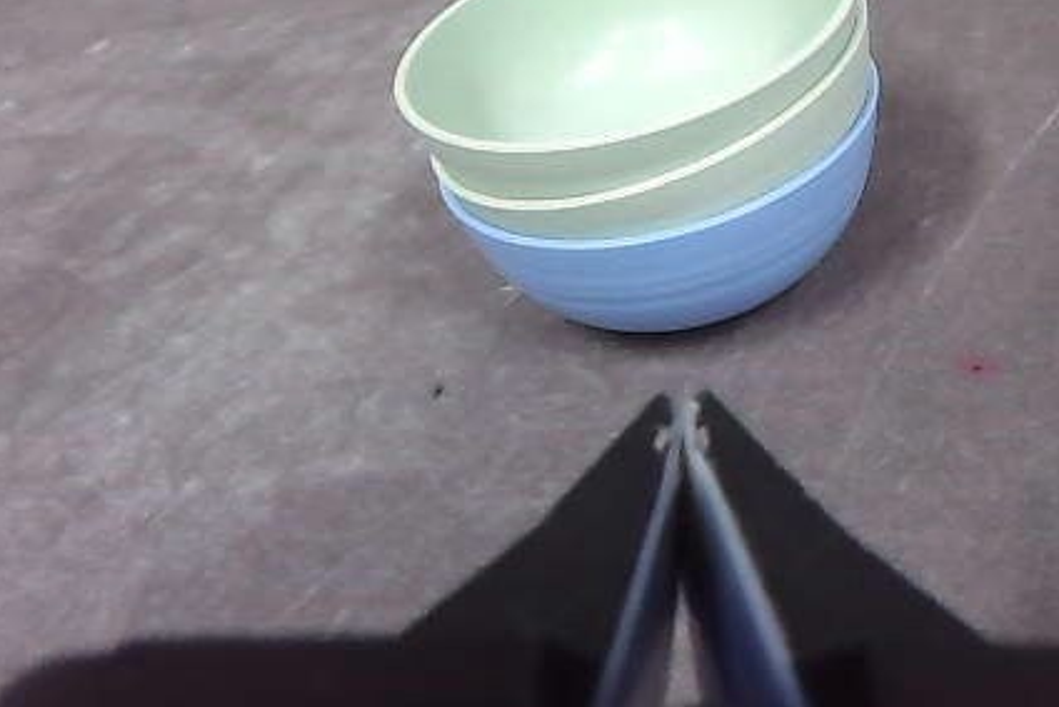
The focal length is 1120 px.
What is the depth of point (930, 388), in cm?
29.8
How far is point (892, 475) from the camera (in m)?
0.276
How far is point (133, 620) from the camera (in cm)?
29.0
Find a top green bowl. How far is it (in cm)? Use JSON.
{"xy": [633, 48], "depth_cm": 38.5}
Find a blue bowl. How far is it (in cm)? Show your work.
Pixel: (695, 273)
Edge pixels: (505, 277), (865, 173)
Size in the image = sqrt((865 - 505)**2 + (277 - 173)**2) = 375 px
Physical size ~ 10.5 cm
Depth = focal length * physical size / size in the image = 1120 * 10.5 / 375 = 31.4 cm
